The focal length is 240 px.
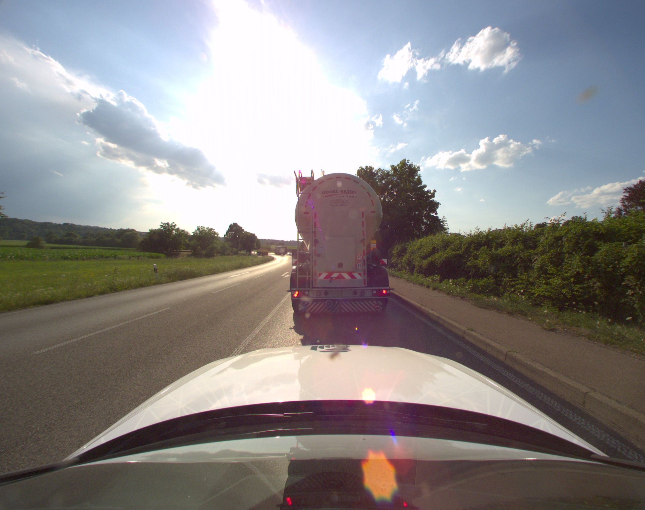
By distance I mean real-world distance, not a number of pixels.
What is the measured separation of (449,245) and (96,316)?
12.7 meters

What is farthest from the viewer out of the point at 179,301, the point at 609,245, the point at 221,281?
the point at 221,281

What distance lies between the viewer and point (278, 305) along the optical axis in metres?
7.34

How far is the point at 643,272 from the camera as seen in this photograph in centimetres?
411

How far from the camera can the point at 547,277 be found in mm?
5996

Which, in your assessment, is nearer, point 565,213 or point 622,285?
point 622,285

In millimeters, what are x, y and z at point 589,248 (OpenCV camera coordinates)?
(5782, -112, 5319)

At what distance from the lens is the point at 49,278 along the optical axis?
12.6 m

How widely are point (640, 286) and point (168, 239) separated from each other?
269 ft

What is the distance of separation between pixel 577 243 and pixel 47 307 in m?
14.3

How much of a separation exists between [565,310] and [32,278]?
69.8 feet

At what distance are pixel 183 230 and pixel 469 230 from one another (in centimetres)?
8101

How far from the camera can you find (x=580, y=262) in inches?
201

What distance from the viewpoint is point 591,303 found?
4954 millimetres

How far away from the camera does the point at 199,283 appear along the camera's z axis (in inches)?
528

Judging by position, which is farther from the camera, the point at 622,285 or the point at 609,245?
the point at 609,245

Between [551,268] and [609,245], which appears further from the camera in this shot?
[551,268]

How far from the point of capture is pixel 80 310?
6724 millimetres

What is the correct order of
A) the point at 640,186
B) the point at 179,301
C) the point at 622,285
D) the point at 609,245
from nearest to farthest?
the point at 622,285, the point at 609,245, the point at 179,301, the point at 640,186

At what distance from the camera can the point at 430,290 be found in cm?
954

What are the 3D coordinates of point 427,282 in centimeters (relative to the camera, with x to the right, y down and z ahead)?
(424, 121, 1017)

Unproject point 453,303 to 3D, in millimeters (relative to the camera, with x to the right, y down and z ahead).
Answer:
(3578, 1395, 6811)

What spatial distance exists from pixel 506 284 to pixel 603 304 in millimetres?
2481
